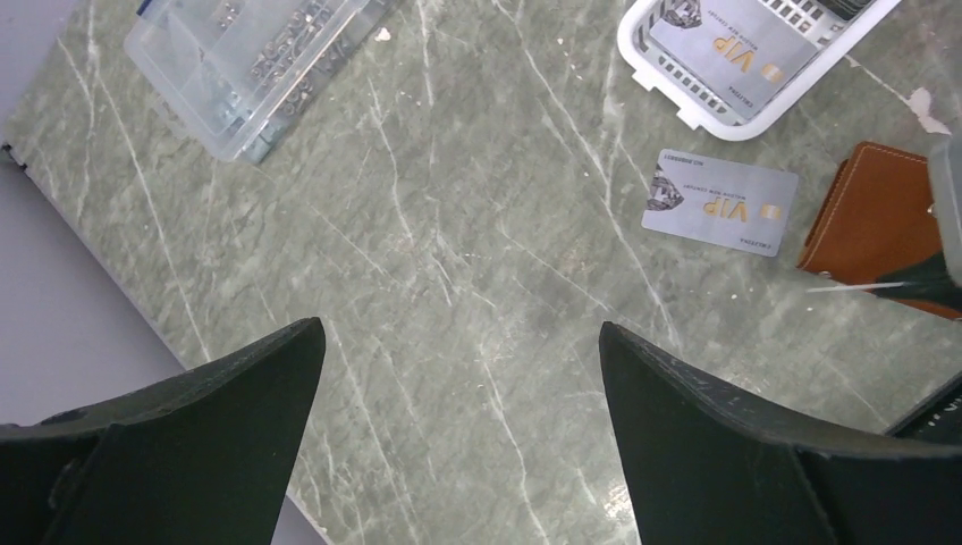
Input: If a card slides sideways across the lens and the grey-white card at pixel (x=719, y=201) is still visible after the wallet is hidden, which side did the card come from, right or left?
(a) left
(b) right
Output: (b)
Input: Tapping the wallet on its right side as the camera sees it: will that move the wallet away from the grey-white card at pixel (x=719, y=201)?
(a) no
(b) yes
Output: (a)
